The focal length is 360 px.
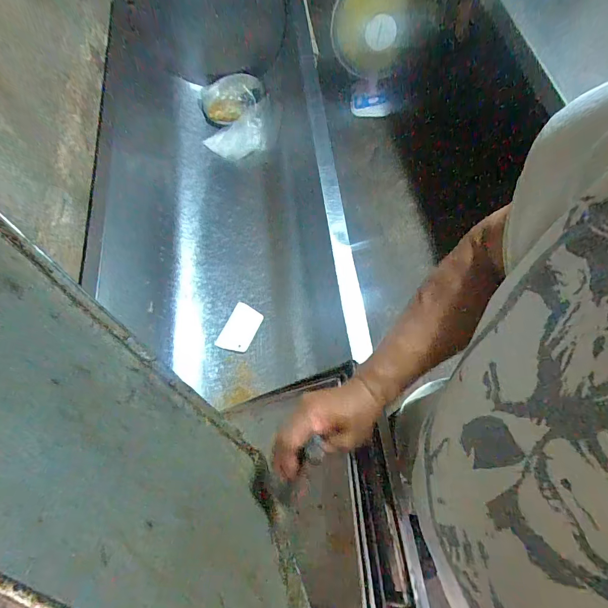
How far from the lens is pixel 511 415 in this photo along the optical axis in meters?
0.24

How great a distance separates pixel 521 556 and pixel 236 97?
4.280 feet

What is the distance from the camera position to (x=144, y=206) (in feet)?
3.16

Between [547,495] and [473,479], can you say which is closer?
[547,495]

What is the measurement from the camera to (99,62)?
928 mm

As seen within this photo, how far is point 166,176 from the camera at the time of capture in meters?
1.04

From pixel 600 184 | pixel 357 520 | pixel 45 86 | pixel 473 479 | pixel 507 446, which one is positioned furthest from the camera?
pixel 45 86

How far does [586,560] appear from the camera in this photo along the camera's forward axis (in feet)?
0.63

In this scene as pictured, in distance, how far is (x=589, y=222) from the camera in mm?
202

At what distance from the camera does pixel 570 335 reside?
0.663ft

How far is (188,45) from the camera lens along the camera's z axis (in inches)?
39.04

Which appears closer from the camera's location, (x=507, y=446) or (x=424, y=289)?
(x=507, y=446)

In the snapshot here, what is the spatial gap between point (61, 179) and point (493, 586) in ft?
2.91

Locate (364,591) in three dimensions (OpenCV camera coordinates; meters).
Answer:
(0.075, 0.358, 0.448)

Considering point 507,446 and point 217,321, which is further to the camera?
point 217,321

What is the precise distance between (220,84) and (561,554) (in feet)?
4.26

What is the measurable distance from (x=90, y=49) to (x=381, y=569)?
4.135ft

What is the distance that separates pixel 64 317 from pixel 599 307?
0.43 meters

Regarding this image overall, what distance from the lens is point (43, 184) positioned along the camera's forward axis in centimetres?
66.9

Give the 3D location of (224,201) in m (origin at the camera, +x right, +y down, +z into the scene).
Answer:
(-0.246, -0.315, 1.109)

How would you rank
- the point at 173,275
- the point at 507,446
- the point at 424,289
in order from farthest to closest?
1. the point at 173,275
2. the point at 424,289
3. the point at 507,446

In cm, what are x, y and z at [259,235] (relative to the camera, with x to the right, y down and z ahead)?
(-12.8, -19.6, 103.4)

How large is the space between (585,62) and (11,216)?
5.803 feet
